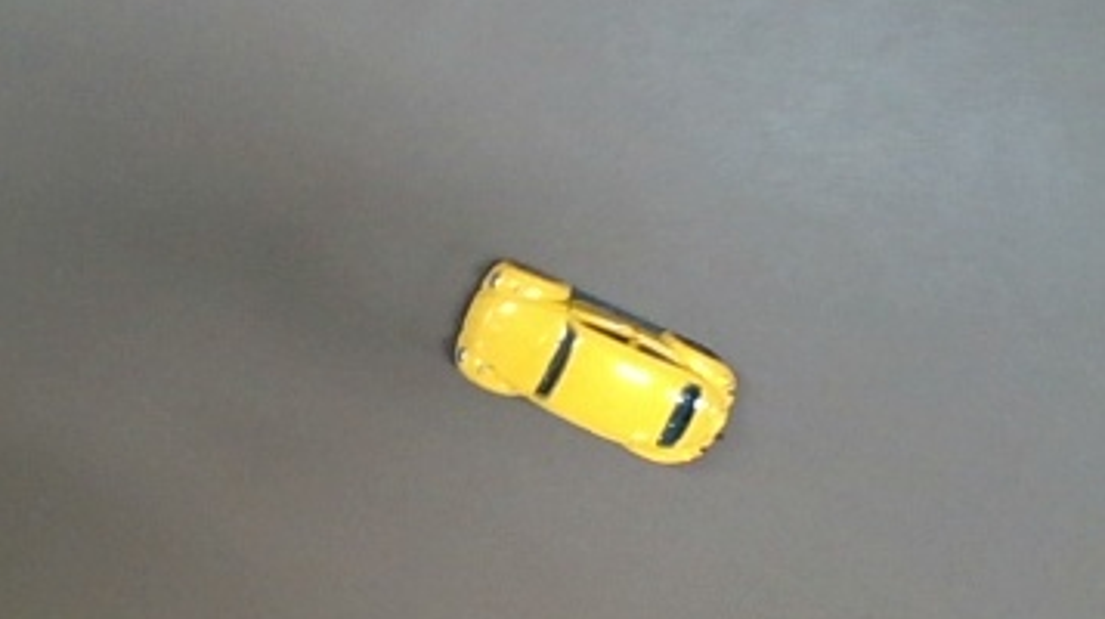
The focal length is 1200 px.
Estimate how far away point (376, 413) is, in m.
0.475
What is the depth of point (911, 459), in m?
0.462
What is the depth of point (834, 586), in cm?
47.4
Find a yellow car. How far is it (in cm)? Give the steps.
Pixel: (598, 366)
Edges: (469, 312), (725, 422)
Apparent size = sqrt((725 - 469)**2 + (422 - 312)**2) = 279 px
True size ~ 10.1 cm
Depth = focal length * true size / apparent size = 1200 * 10.1 / 279 = 43.4 cm
